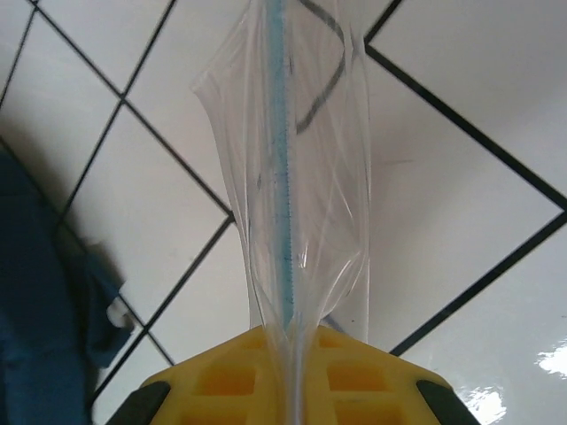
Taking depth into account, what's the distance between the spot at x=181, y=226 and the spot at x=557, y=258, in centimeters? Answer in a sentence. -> The estimated distance from the spot at x=557, y=258 to the spot at x=181, y=226 is 17.2cm.
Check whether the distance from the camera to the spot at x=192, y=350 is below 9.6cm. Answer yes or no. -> No
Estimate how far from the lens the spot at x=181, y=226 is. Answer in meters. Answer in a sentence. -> The camera sees the spot at x=181, y=226 at a depth of 0.196m.
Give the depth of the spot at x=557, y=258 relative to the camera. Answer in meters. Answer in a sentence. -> The distance between the lens and the spot at x=557, y=258 is 0.126m.
